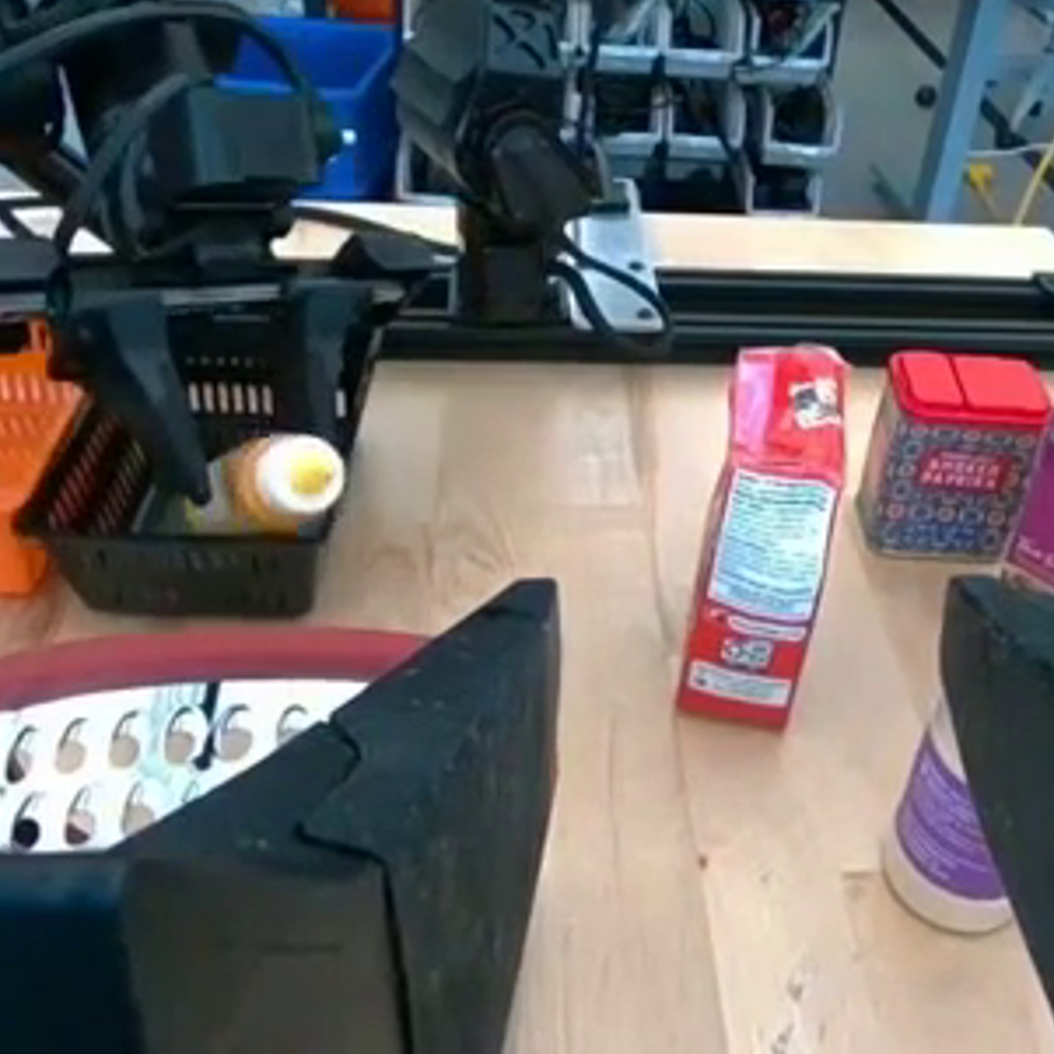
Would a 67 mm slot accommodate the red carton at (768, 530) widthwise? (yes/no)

Yes

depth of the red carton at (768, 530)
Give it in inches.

14.7 in

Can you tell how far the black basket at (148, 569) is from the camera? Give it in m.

0.424 m

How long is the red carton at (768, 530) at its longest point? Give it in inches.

5.5 in

